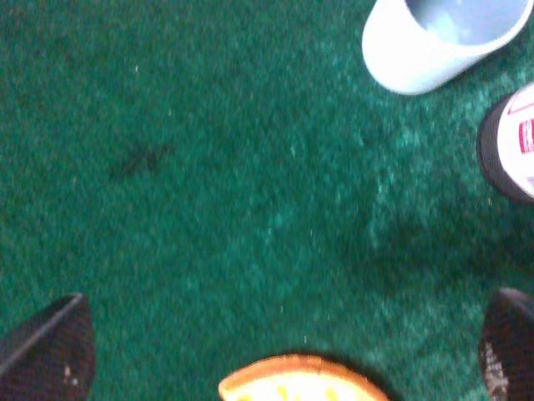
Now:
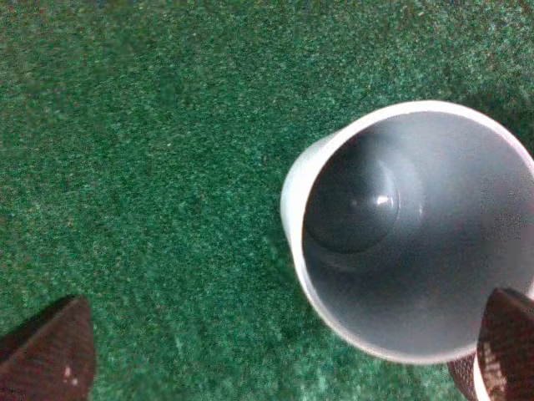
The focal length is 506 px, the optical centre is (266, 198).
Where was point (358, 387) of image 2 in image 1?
[416, 179]
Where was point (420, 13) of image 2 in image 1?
out of view
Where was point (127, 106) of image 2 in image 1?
out of view
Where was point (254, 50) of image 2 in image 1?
out of view
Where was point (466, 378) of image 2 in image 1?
[493, 158]
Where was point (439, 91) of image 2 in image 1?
out of view
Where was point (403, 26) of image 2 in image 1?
out of view
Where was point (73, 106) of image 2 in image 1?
out of view
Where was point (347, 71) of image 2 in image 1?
out of view
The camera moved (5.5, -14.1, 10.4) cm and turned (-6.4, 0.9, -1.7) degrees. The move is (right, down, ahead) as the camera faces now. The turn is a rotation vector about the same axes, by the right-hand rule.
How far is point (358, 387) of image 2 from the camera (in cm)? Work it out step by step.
In image 1: (416, 179)
Lens distortion: small
With the camera's turn undone = (416, 179) rotated by (6.4, -0.9, 1.7) degrees = (410, 127)
Disparity in y = 127 - 387 = -260 px
Pixels from centre = 127 - 198 = -71 px
Depth = (focal length * move down - pixels from centre * move ahead) / disparity = (506 * (-14.1) - (-71) * 10.4) / (-260) = (-7134.6 - (-738.4)) / (-260) = -6396.2 / (-260) = 24.6 cm
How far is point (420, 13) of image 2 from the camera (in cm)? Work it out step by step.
In image 1: out of view, so can't triangulate
Estimated depth: about 23.5 cm
